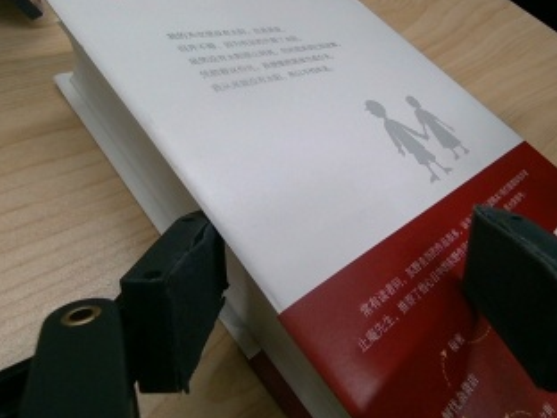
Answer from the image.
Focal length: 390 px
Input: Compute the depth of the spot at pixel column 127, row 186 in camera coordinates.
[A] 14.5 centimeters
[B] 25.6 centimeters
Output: [A] 14.5 centimeters
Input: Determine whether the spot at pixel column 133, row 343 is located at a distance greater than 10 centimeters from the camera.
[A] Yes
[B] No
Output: [B] No
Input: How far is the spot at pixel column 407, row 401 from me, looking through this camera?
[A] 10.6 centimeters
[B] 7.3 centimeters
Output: [B] 7.3 centimeters
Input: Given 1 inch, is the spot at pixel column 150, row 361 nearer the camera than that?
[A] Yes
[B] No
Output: [B] No
